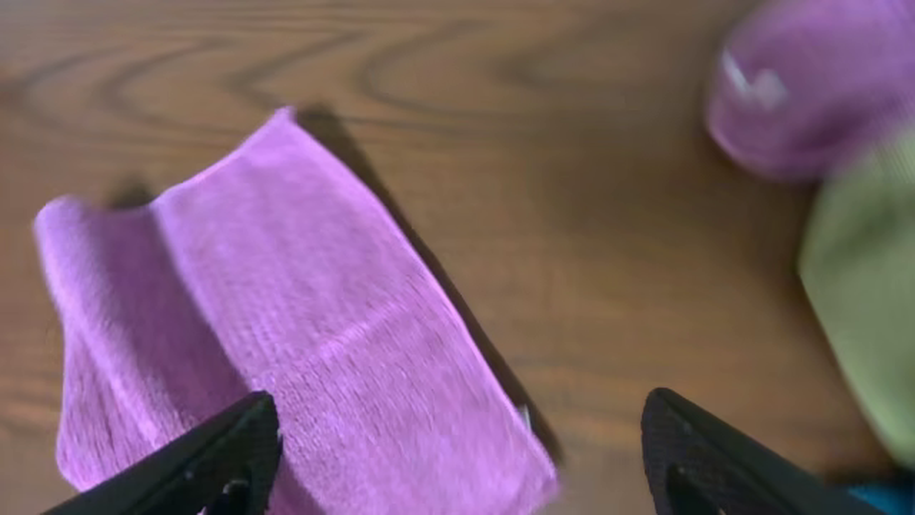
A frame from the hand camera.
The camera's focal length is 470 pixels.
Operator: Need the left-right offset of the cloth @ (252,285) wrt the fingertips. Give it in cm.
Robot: left 13.2 centimeters
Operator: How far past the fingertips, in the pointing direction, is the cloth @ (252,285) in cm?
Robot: about 19.4 centimeters
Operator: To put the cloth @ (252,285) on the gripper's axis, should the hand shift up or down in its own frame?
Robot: down
